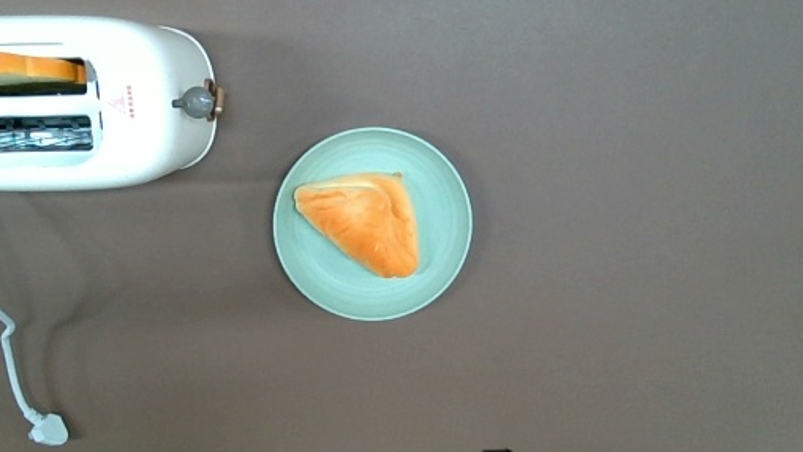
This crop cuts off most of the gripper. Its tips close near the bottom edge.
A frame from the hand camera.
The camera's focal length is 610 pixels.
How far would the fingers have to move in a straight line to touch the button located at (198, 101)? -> 36.9 cm
